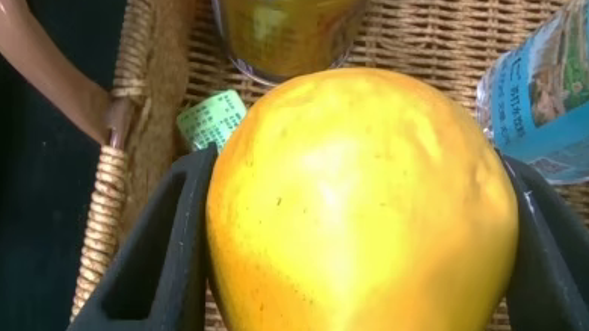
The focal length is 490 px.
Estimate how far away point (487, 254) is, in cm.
9.4
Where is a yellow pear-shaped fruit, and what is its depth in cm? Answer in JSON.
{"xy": [363, 213], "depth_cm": 8.5}
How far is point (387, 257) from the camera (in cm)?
8.3
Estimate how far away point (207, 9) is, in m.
0.227
